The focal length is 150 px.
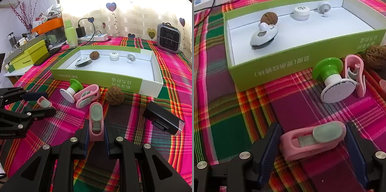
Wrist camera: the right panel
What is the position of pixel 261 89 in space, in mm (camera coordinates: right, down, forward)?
(-29, -6, 156)

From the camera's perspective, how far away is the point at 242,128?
13.3 centimetres

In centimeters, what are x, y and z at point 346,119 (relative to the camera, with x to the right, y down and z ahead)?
(5.1, 2.2, 13.2)

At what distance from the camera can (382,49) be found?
0.488ft

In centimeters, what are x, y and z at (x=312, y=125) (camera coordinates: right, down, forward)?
(1.9, 2.6, 13.2)

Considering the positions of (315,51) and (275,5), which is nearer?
(315,51)

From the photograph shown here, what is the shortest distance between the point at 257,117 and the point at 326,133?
0.217 feet

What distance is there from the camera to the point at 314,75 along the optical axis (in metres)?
0.144

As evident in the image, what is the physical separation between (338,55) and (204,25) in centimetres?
27.7

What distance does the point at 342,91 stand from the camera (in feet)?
0.424

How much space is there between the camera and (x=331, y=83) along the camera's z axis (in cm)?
12.4

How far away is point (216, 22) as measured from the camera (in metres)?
0.258

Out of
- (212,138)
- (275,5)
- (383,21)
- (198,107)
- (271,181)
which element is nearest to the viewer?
(271,181)

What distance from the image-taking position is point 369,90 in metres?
0.149

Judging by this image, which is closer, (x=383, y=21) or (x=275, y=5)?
(x=383, y=21)

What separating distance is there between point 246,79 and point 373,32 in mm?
161

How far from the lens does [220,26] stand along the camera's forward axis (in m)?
0.246

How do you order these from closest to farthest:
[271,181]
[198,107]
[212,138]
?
[271,181], [212,138], [198,107]

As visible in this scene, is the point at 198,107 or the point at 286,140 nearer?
the point at 286,140

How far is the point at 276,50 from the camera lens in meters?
0.191

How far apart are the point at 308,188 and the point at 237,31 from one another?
238 mm

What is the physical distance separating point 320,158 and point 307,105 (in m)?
0.052

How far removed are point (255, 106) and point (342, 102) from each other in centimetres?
8.5
